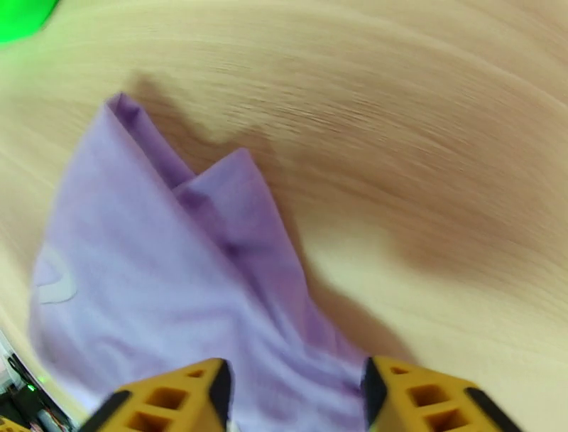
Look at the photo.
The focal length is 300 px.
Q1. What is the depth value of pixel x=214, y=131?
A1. about 12 cm

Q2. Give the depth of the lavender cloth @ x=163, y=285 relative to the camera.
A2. about 14 cm

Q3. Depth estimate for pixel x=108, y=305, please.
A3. about 16 cm

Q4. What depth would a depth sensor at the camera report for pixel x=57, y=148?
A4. about 15 cm

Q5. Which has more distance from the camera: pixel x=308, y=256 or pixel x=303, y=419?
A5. pixel x=303, y=419

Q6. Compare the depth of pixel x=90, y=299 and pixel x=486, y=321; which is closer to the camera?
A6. pixel x=486, y=321

